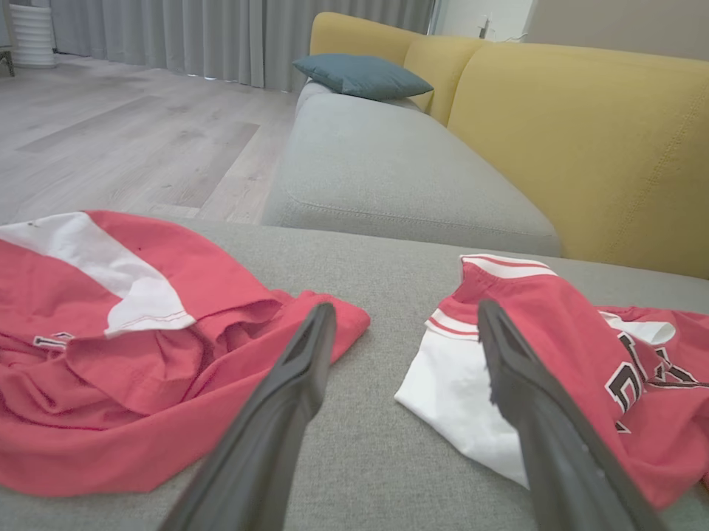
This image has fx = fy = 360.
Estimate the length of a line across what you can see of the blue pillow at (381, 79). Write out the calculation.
Actual span: about 65.1 cm
Endpoints: (293, 63), (432, 89)
Span in pixels = sqrt((432 - 293)^2 + (89 - 63)^2) = 141 px
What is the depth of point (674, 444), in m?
0.219
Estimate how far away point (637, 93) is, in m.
0.630
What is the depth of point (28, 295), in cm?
21.1
